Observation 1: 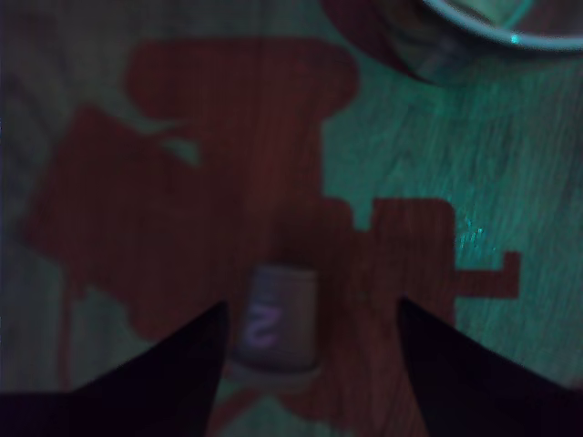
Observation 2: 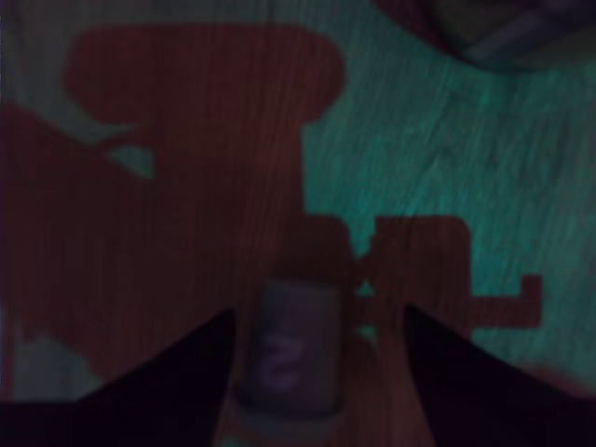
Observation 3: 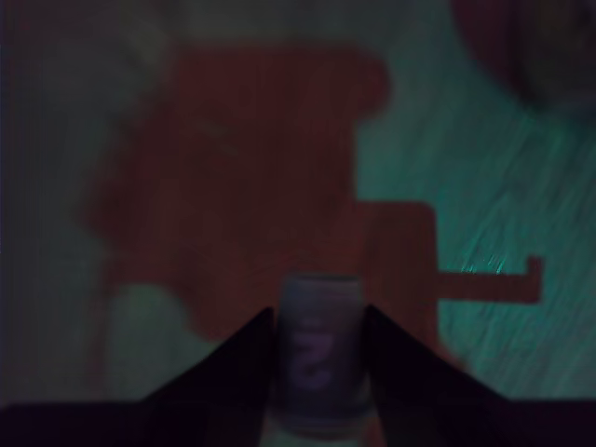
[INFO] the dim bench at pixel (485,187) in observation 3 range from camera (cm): 16.9
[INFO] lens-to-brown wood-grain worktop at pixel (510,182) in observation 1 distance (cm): 15.7
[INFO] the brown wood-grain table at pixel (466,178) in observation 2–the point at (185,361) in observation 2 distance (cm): 10.1
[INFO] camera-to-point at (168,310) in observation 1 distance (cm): 18.8
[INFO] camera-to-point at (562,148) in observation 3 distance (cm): 16.1
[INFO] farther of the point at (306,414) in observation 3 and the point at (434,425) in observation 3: point at (306,414) in observation 3
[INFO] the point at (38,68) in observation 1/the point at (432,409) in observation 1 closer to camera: point at (432,409) in observation 1
